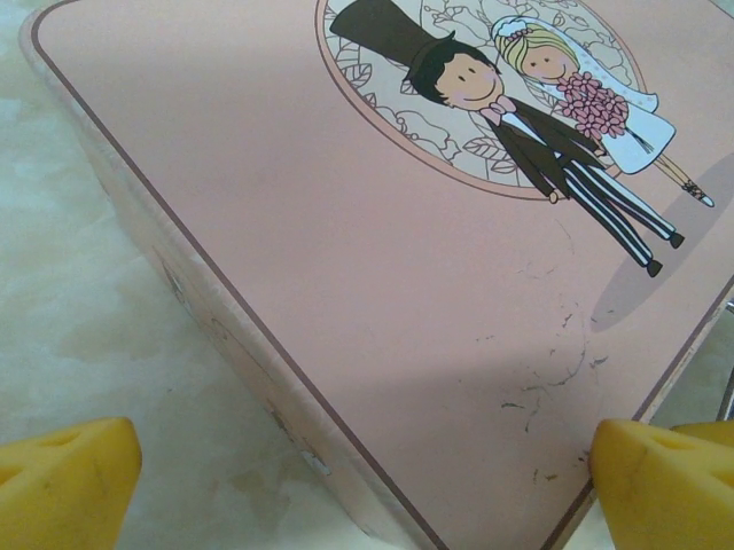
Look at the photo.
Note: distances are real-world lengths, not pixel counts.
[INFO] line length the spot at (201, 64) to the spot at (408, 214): 0.067 metres
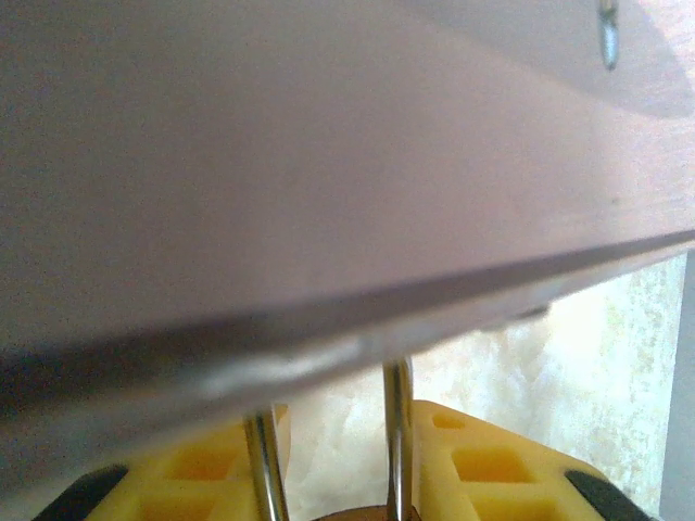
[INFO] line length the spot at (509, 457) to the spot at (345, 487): 0.079 metres
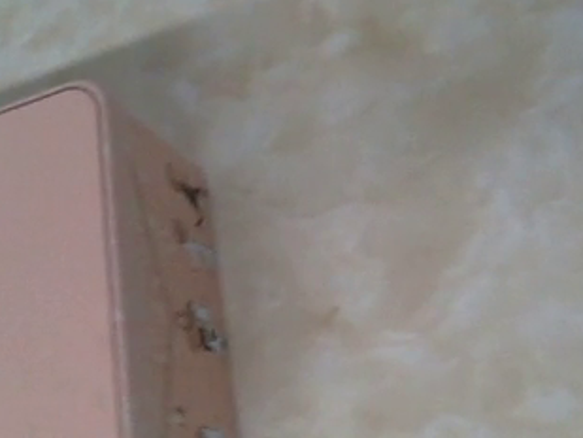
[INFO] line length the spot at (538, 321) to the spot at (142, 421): 0.153 metres
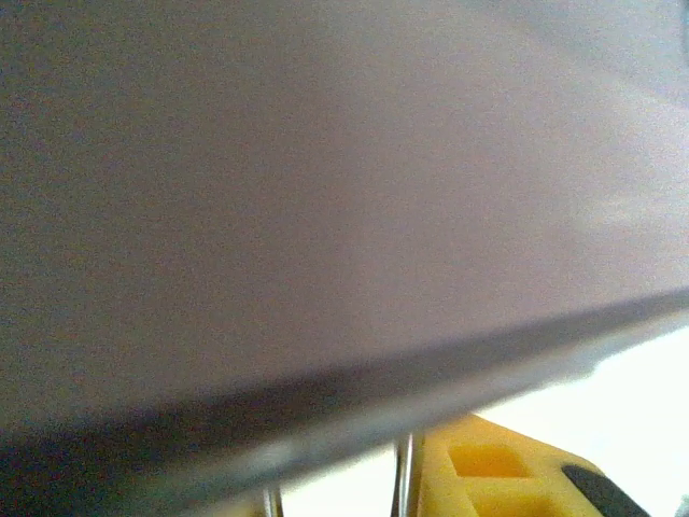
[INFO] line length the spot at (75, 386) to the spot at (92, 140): 0.051 metres
